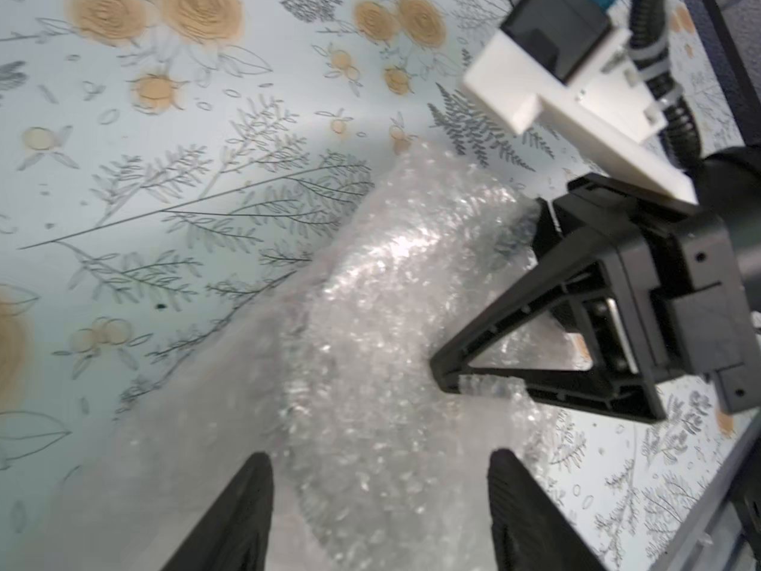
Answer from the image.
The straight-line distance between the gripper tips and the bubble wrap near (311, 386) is 0.043 m.
